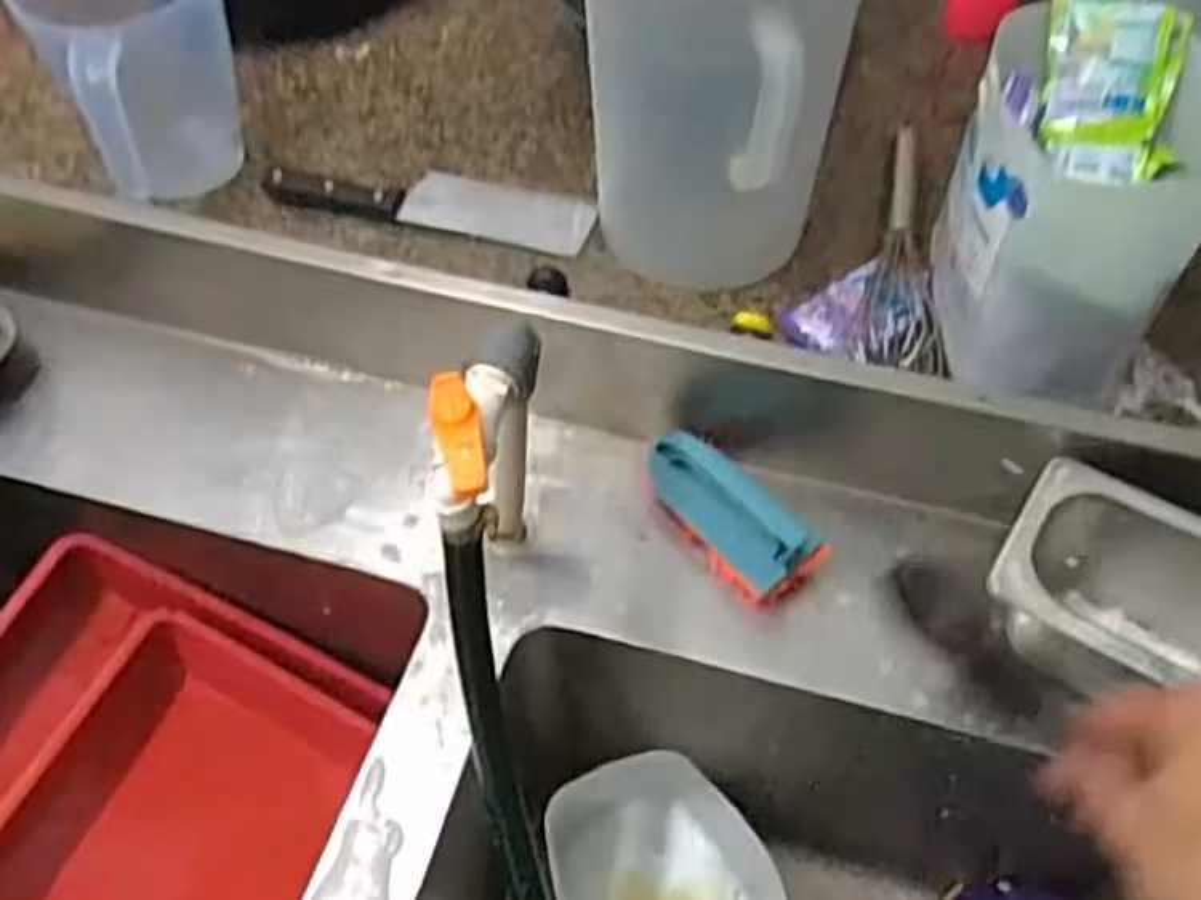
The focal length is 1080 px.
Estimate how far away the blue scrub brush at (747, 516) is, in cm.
72.6
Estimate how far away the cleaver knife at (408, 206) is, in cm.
89.5
